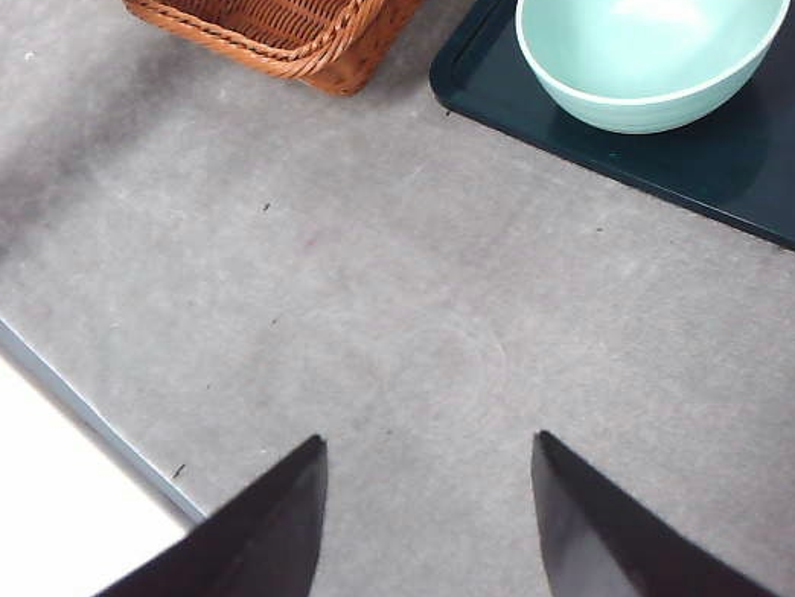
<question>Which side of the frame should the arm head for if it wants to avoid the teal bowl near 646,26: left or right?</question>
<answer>Left</answer>
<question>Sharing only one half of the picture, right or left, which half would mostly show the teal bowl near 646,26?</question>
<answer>Right</answer>
